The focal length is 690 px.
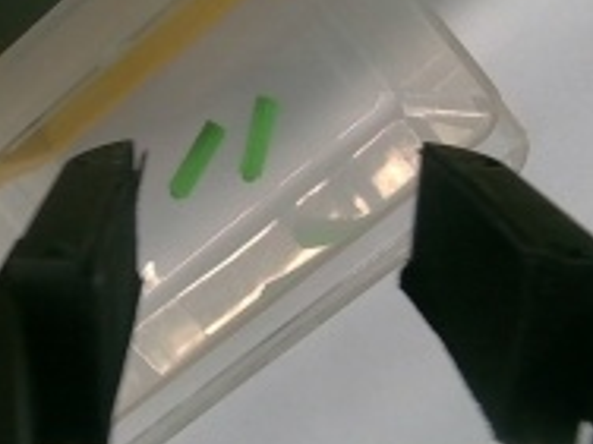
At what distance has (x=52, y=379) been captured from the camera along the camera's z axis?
79 mm

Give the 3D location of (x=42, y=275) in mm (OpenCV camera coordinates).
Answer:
(-29, 6, 75)

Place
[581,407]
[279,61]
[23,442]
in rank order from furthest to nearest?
1. [279,61]
2. [581,407]
3. [23,442]

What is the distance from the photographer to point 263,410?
0.344 metres

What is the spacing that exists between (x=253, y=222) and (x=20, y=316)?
0.253 meters

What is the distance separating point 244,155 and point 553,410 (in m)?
0.248

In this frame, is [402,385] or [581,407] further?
[402,385]

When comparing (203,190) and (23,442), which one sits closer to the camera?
(23,442)

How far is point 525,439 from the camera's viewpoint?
0.087m

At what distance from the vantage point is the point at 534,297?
8.0 cm

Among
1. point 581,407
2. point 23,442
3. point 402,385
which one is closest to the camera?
point 23,442

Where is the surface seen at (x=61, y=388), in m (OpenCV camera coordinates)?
(-0.028, 0.020, 0.079)

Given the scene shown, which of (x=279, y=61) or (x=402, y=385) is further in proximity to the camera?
(x=402, y=385)

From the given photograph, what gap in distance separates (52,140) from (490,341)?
0.823 feet

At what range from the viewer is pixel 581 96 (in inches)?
12.84

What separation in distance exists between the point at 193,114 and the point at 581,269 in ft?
0.842

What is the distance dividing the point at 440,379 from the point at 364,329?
44 mm

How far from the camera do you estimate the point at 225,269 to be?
0.331 metres

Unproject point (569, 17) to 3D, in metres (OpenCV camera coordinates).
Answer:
(0.121, -0.093, 0.320)

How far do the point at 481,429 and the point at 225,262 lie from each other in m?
0.149

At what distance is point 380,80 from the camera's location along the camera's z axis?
0.320 meters

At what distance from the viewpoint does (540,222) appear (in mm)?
88

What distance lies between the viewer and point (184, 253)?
32.9cm
